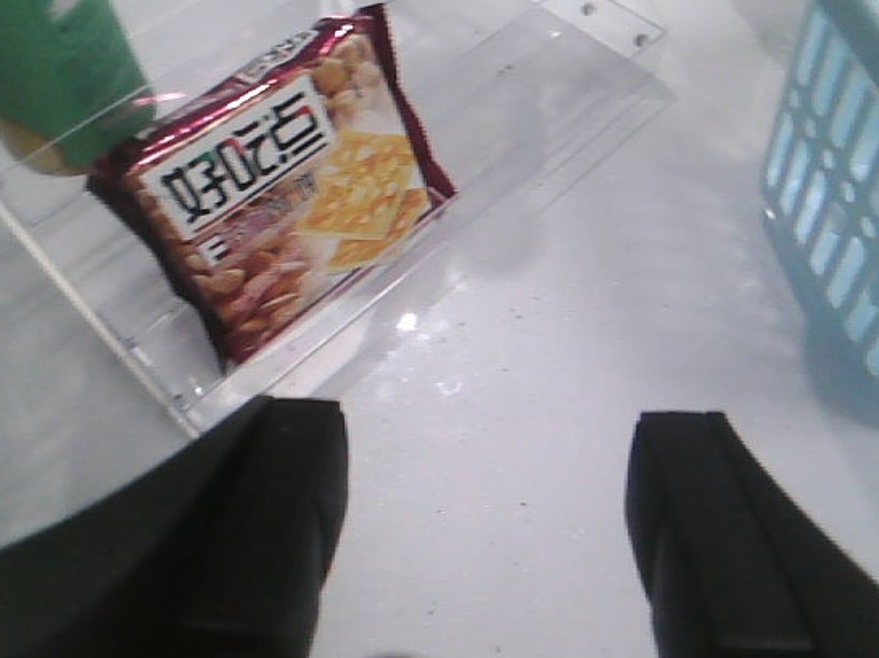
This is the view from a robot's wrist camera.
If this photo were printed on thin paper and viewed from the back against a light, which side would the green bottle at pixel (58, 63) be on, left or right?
Right.
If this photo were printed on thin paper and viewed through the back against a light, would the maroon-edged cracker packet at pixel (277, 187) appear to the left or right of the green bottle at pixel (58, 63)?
Left.
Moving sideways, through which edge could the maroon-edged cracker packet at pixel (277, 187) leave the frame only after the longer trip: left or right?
Right.
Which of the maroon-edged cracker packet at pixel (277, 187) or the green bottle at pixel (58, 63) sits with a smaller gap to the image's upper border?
The green bottle.
